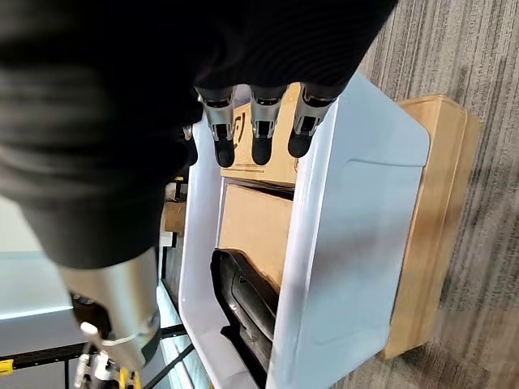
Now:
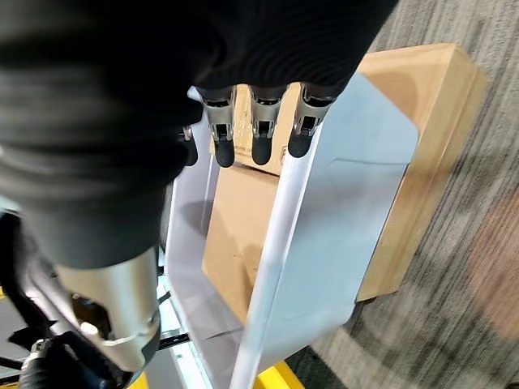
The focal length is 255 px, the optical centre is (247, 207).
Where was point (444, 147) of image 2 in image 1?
[450, 187]
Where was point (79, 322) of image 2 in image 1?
on the gripper
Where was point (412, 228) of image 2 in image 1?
[433, 271]
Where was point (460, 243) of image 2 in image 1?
[486, 284]
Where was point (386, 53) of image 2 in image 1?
hidden
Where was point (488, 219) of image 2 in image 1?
[511, 256]
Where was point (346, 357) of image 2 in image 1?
out of view
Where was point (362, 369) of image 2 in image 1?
out of view
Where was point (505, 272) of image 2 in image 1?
out of view
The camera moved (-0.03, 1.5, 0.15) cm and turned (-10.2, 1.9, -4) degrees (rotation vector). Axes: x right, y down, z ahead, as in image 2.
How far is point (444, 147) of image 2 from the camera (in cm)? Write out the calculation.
Match in image 1: (450, 187)
Lens distortion: small
With the camera's turn undone = (450, 187) rotated by (10.2, -1.9, 4) degrees = (444, 155)
Shift in y = 155 - 147 = 8 px, too small to triangulate
Estimated depth: about 42.8 cm
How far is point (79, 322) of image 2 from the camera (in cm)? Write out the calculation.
Match in image 1: it moves with the camera, so can't triangulate
Estimated depth: about 7.3 cm
